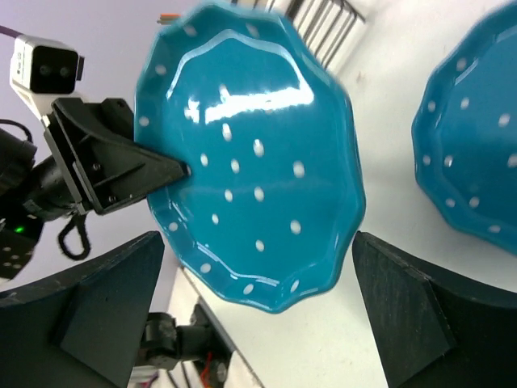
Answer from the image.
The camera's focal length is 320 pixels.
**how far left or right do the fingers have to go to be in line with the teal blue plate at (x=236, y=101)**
1.2 centimeters left to line up with the teal blue plate at (x=236, y=101).

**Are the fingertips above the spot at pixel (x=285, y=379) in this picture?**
Yes.

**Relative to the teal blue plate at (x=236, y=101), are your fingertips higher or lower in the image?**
The fingertips are lower in the image.

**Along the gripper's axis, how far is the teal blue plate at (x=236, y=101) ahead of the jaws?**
Something like 8.4 centimeters.

